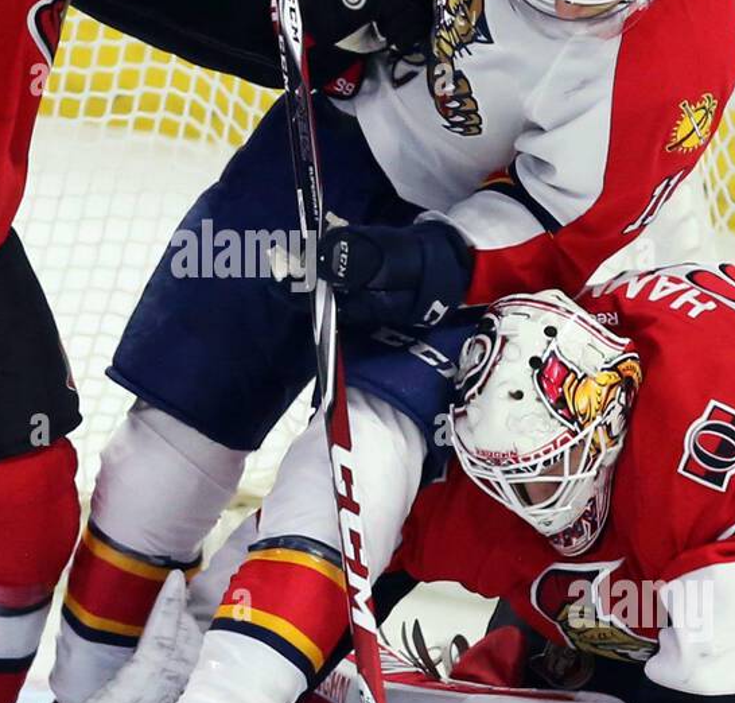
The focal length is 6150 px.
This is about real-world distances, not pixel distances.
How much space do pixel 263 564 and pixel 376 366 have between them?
10.7 inches

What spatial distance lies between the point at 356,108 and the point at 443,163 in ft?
0.57

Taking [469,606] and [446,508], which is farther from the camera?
[469,606]

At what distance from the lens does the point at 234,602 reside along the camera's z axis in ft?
19.6

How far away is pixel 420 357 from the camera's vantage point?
6.15 m

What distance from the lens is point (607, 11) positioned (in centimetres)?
592

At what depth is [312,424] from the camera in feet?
20.2

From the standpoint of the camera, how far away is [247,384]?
21.3 feet

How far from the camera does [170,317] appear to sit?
21.4ft

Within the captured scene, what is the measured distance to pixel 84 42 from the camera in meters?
9.76

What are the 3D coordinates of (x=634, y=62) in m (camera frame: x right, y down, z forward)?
(0.26, -0.28, 6.03)

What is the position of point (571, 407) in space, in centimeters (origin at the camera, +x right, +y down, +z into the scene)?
(19, 5, 583)

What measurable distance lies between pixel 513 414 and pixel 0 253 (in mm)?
774

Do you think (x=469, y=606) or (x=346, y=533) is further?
(x=469, y=606)

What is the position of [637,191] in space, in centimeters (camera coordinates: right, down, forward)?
(27, -16, 614)

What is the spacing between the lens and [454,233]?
612 centimetres

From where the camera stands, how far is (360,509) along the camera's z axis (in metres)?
6.00

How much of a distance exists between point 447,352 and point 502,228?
0.45ft

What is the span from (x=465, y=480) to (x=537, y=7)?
1.93ft

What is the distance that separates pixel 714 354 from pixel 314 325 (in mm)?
422

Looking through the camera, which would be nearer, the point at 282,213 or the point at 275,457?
the point at 282,213
